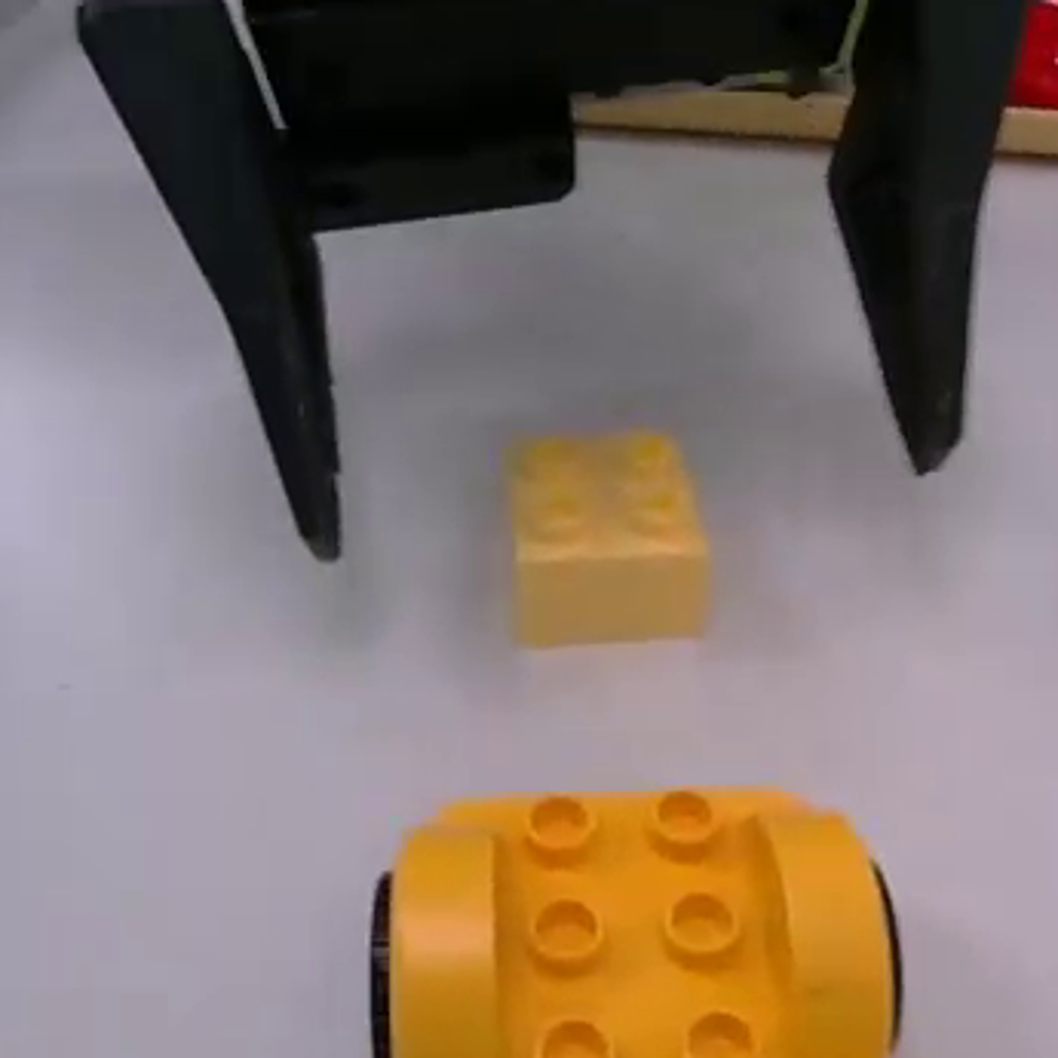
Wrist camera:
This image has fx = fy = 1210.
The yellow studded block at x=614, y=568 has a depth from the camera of 7.7 in.
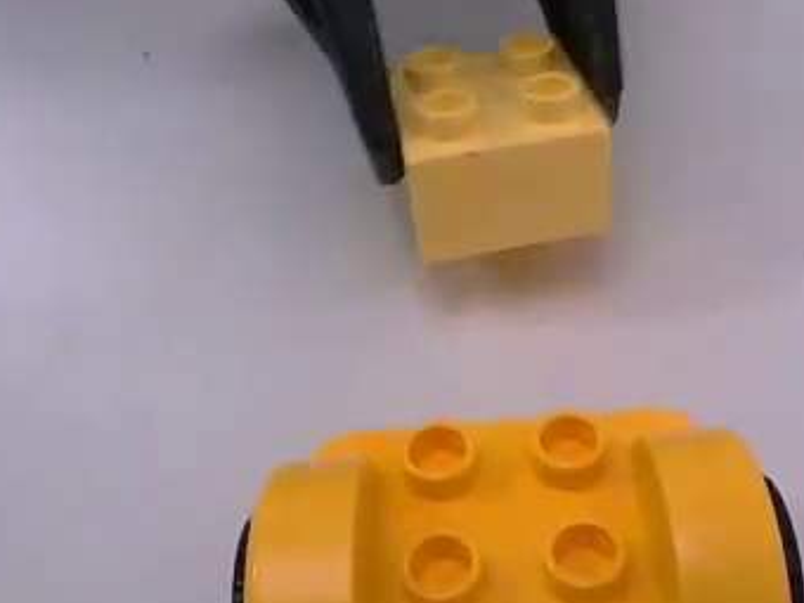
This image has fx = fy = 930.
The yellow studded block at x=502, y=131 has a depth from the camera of 5.6 in.
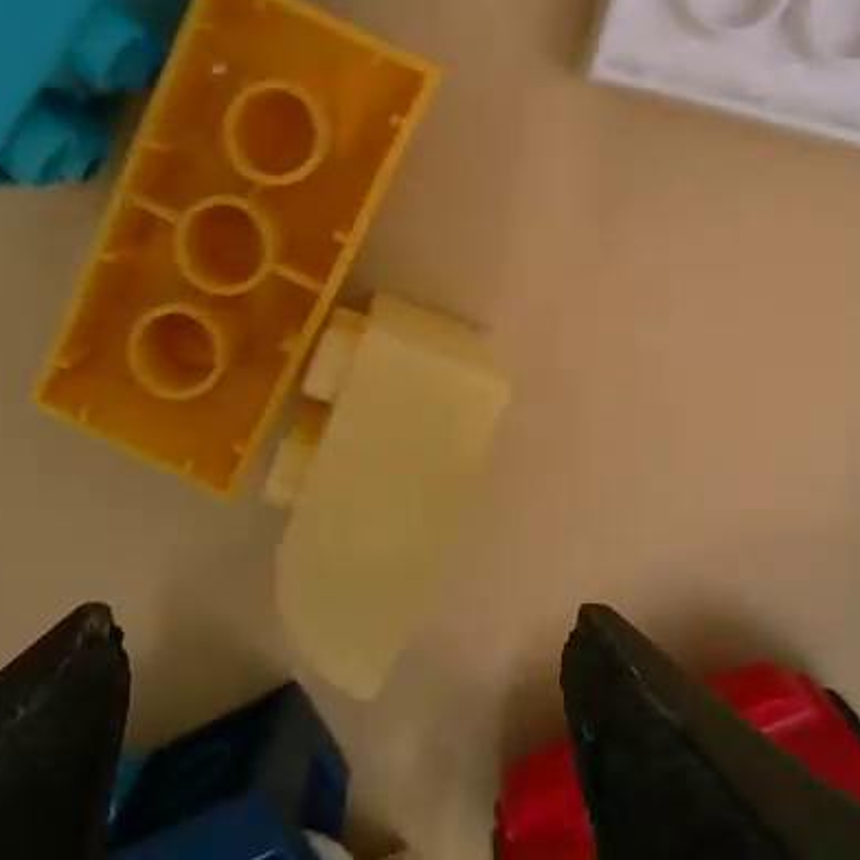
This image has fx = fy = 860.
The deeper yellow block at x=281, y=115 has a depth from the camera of 4.5 in.
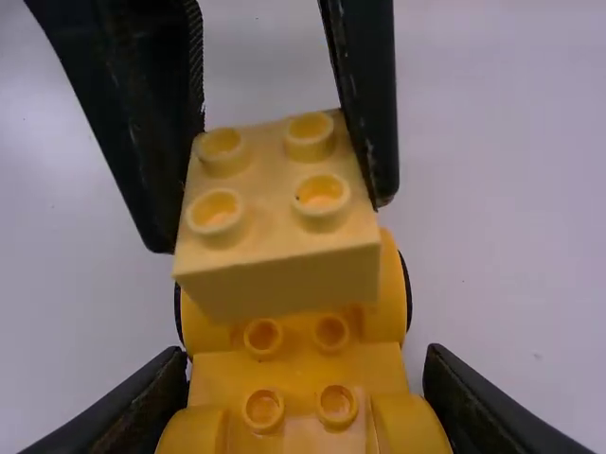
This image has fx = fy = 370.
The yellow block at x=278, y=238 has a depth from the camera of 2.2 in.
